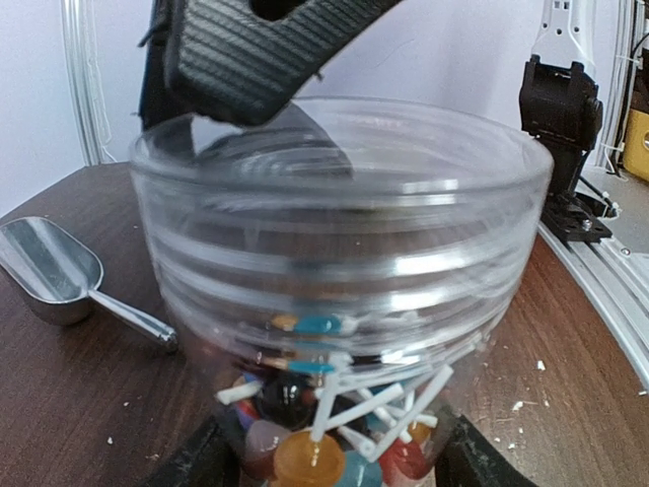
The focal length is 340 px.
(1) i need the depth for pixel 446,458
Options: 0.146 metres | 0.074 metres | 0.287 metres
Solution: 0.074 metres
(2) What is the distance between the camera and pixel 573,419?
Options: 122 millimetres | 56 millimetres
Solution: 122 millimetres
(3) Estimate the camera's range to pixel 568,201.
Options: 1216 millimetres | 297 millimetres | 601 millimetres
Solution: 297 millimetres
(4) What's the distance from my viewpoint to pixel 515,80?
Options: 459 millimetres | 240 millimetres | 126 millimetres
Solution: 459 millimetres
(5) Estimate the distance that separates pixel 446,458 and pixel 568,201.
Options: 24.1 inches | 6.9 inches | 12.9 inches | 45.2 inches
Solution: 12.9 inches
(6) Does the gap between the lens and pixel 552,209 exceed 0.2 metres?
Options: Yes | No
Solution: Yes
